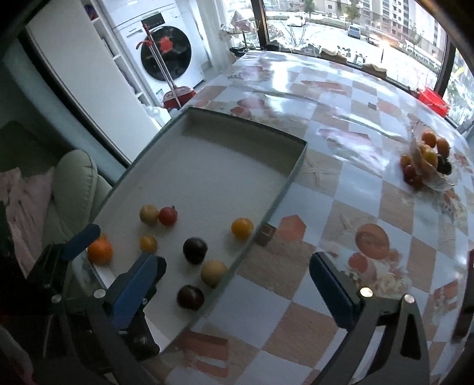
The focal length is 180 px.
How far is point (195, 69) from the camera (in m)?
1.300
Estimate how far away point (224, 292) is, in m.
0.178
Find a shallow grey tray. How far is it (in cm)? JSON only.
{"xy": [225, 166], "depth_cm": 24.6}
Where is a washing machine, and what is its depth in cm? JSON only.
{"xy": [166, 53], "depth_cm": 94.9}
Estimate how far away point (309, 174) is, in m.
0.218
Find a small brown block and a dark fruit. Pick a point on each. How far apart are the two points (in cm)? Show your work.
Small brown block: pixel (266, 234), depth: about 19.8 cm
Dark fruit: pixel (195, 250), depth: about 18.1 cm
Offset across the image: about 7.7 cm
Depth offset = 19.8 - 18.1 = 1.7 cm
Distance = sqrt(offset across the image^2 + depth offset^2) = sqrt(7.7^2 + 1.7^2) = 7.9 cm
